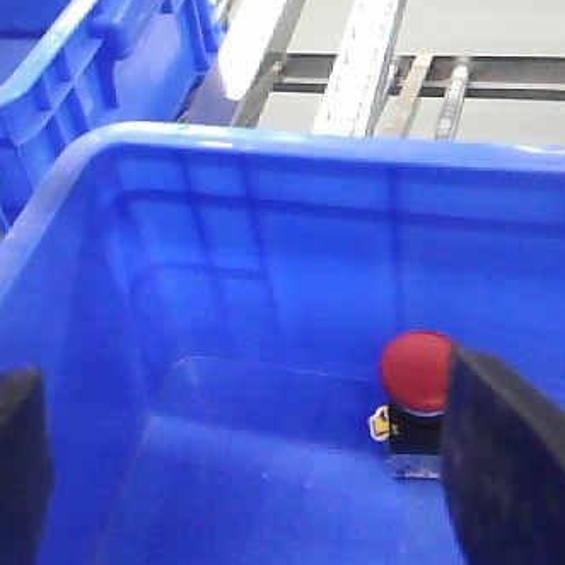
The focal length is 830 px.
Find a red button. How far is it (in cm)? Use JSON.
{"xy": [415, 357], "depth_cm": 34.9}
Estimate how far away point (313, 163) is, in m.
0.336
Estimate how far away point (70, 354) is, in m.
0.354
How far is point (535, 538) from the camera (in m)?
0.087
